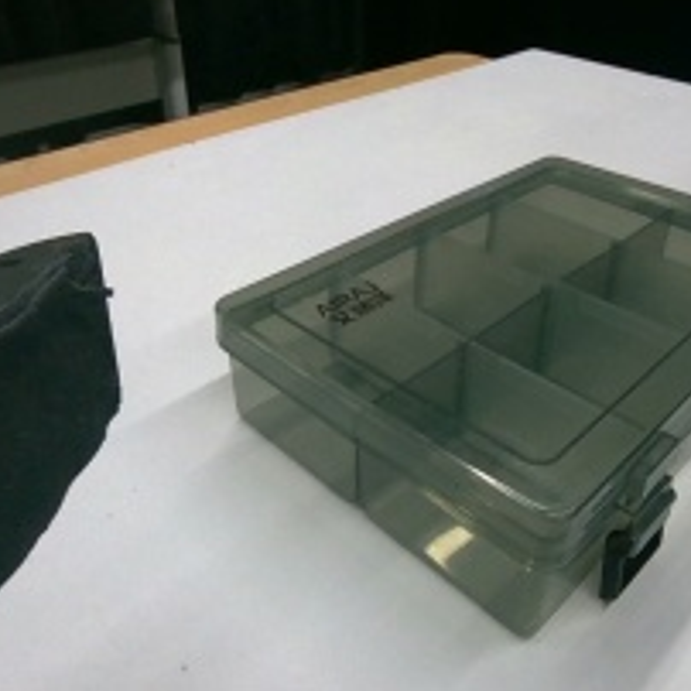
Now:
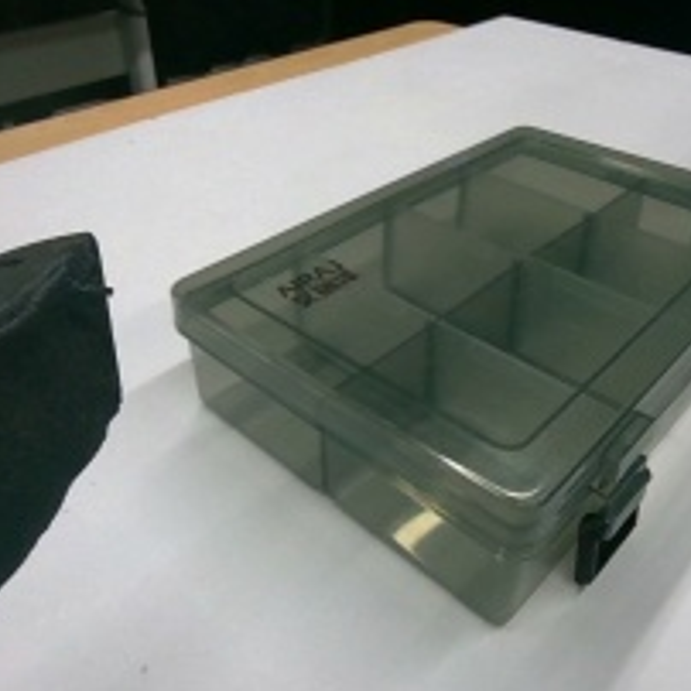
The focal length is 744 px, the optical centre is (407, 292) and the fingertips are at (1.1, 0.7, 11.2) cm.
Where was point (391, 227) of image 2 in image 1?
[424, 251]
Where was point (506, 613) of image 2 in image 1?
[534, 625]
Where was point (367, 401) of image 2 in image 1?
[402, 416]
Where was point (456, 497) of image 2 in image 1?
[487, 509]
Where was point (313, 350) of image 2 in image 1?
[349, 367]
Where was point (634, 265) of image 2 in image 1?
[661, 292]
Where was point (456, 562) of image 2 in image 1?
[485, 574]
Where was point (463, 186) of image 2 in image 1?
[493, 213]
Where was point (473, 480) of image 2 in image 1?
[504, 493]
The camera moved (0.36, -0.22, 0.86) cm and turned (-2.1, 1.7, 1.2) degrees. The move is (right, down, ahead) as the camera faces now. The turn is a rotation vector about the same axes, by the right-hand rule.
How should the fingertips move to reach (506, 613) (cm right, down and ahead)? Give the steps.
Match in image 1: (534, 625)
Lens distortion: small
With the camera's turn undone = (534, 625) rotated by (2.1, -1.7, -1.2) degrees = (516, 589)
Shift in y = 589 - 613 = -24 px
Pixels from centre = 589 - 292 = 297 px
Depth = (focal length * move down - pixels from centre * move ahead) / shift = (744 * (-0.22) - 297 * 0.86) / (-24) = (-163.68 - 255.42) / (-24) = -419.1 / (-24) = 17.5 cm
Right of the camera = (x - centre x) * depth / focal length = (506 - 407) * 17.5 / 744 = 2.3 cm
Down from the camera = (y - centre y) * depth / focal length = (613 - 292) * 17.5 / 744 = 7.6 cm
From the fingertips = (right, down, depth) - fingertips = (2.3, 7.6, 17.5) - (1.1, 0.7, 11.2) = (1.2, 6.9, 6.3) cm
Would the fingertips close on that exact spot? no
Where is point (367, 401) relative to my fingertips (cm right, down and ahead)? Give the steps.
Match in image 1: (402, 416)
Lens distortion: small
With the camera's turn undone = (402, 416) rotated by (2.1, -1.7, -1.2) degrees = (382, 389)
Shift in x = 382 - 367 = 15 px
Pixels from centre = 382 - 407 = -25 px
Depth = (focal length * move right - pixels from centre * move ahead) / shift = (744 * 0.36 - (-25) * 0.86) / 15 = (267.84 - (-21.5)) / 15 = 289.34 / 15 = 19.3 cm
Right of the camera = (x - centre x) * depth / focal length = (367 - 407) * 19.3 / 744 = -1.0 cm
Down from the camera = (y - centre y) * depth / focal length = (401 - 292) * 19.3 / 744 = 2.8 cm
From the fingertips = (right, down, depth) - fingertips = (-1.0, 2.8, 19.3) - (1.1, 0.7, 11.2) = (-2.1, 2.1, 8.1) cm
Would the fingertips close on that exact spot? no
